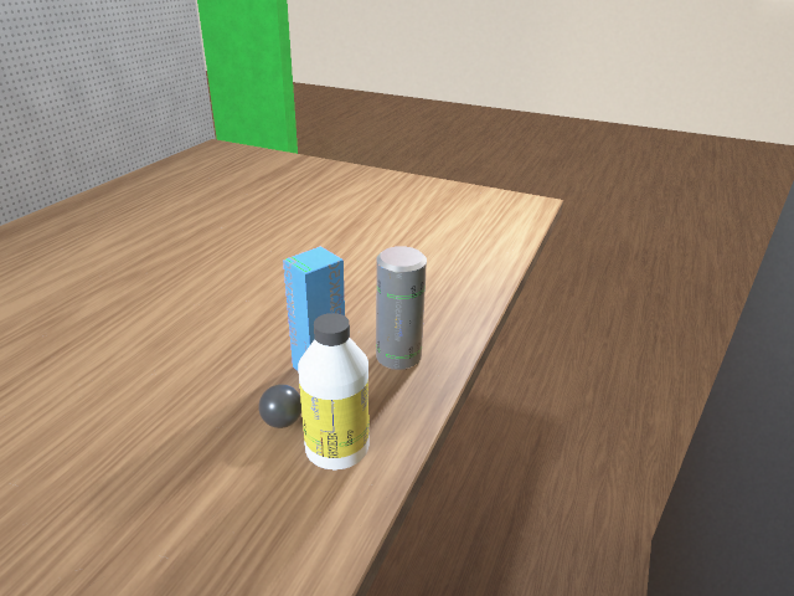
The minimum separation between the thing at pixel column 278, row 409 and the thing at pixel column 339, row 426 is 1.3 cm.
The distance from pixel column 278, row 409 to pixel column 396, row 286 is 16.9 cm.
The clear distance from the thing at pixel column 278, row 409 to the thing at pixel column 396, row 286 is 11.2 cm.
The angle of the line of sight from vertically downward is 58°.
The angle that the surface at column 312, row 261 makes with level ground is 0°.
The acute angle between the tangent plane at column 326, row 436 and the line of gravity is 0°.
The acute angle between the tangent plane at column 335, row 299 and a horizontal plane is 90°.
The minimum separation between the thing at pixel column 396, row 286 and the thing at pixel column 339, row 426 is 9.4 cm.
